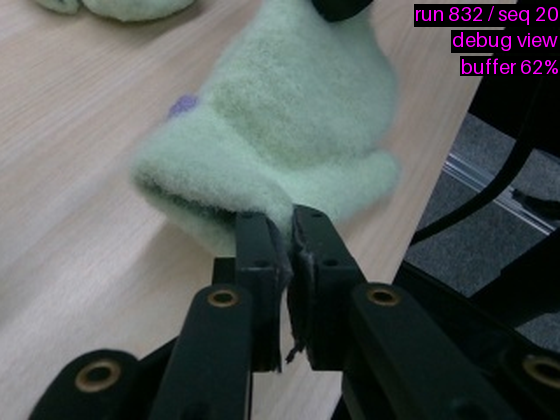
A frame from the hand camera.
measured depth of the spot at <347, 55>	146 mm
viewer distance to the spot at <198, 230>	96 mm
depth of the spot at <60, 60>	155 mm
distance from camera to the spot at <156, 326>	118 mm
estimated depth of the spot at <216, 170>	92 mm
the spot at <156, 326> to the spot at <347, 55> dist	119 mm
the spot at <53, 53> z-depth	155 mm
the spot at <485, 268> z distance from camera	1082 mm
